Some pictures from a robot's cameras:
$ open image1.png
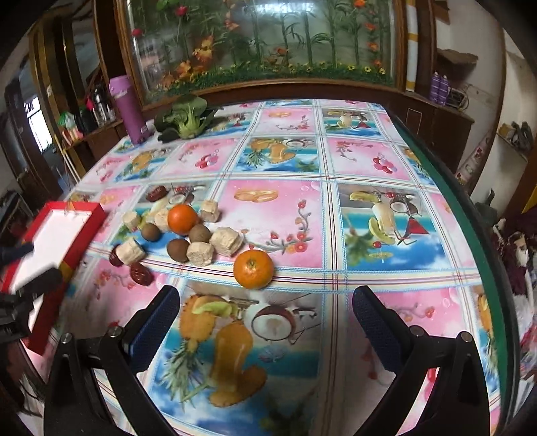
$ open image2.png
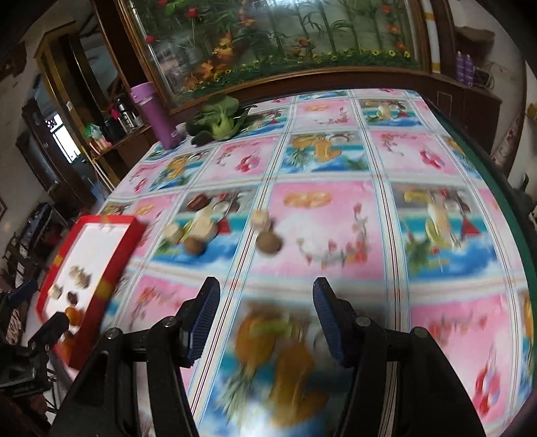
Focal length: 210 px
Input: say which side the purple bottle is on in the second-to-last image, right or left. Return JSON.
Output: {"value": "left"}
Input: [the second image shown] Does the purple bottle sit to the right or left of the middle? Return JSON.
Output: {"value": "left"}
